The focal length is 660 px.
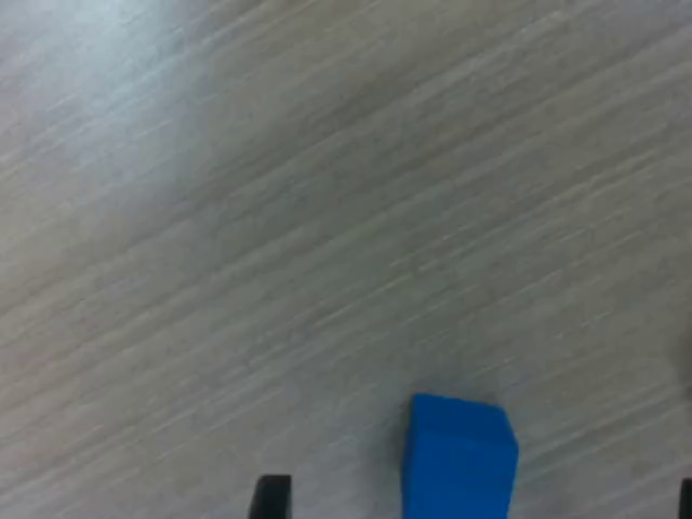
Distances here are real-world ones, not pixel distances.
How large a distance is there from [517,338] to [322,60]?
0.091 m

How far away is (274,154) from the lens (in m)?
0.175

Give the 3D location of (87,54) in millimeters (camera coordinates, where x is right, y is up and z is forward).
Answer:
(-66, 53, 172)

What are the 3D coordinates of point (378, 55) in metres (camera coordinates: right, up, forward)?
(0.009, 0.052, 0.169)

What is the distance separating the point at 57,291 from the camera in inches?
7.26

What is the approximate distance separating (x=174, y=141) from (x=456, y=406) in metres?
0.104

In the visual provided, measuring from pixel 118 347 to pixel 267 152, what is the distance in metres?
0.069

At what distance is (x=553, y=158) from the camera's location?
172 millimetres

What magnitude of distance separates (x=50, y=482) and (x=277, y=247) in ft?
0.321

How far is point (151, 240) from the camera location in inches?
7.11

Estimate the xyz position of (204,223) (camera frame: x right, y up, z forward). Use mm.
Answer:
(-38, 10, 179)

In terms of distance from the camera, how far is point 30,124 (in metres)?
0.176

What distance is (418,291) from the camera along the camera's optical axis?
0.180m

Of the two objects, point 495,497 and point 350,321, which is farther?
point 350,321

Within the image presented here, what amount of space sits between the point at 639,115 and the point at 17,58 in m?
0.160

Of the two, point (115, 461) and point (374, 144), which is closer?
point (374, 144)

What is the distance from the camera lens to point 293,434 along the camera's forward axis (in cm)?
18.9

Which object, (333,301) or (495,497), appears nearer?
(495,497)

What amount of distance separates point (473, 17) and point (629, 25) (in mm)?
39

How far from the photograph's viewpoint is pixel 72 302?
18.5cm

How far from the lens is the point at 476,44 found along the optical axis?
0.168 metres
